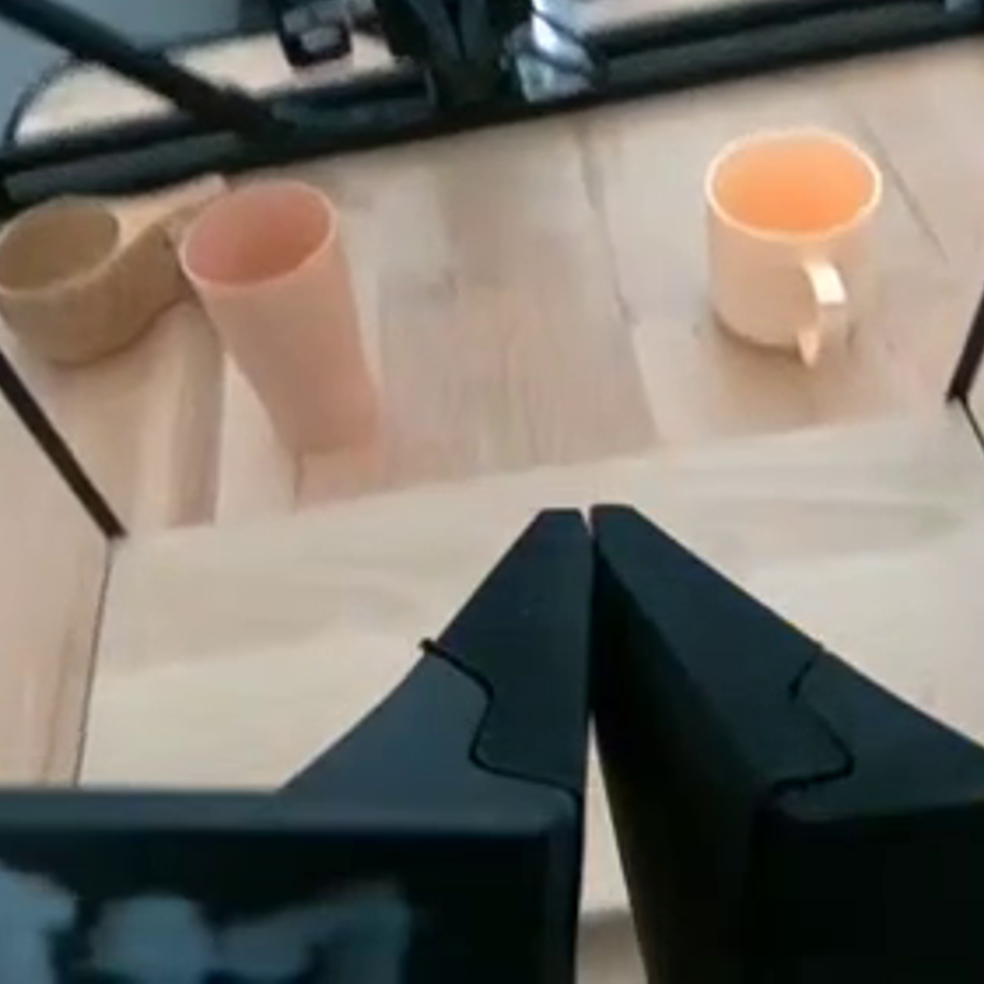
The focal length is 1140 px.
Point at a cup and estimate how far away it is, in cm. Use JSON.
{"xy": [796, 183], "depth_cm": 59.0}
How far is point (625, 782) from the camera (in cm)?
8.9
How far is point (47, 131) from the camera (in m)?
0.854
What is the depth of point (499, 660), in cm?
7.2
